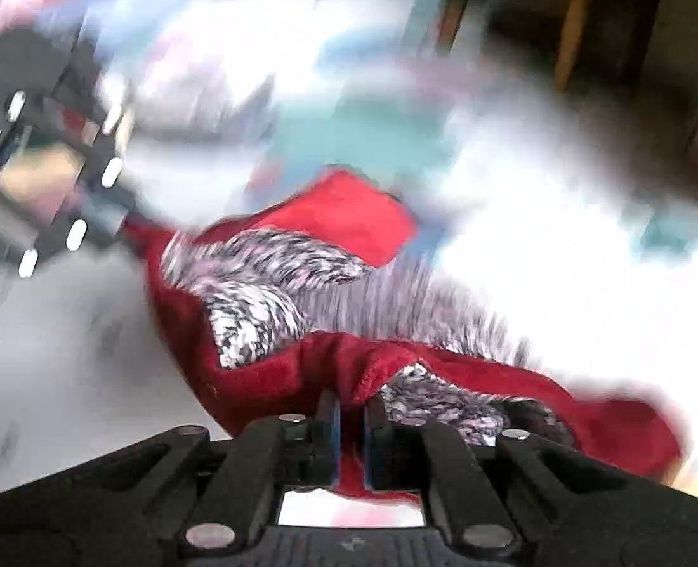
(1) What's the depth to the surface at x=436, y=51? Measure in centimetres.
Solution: ~104.8 centimetres
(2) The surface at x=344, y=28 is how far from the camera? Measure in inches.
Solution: ~38.2 inches
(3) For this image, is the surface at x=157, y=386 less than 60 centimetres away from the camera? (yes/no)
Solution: Yes
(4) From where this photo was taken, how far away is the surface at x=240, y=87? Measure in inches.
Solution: ~20.8 inches
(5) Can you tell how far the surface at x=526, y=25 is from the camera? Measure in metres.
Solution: ~1.154 metres
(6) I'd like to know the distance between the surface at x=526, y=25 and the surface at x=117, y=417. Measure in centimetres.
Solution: ~137.1 centimetres
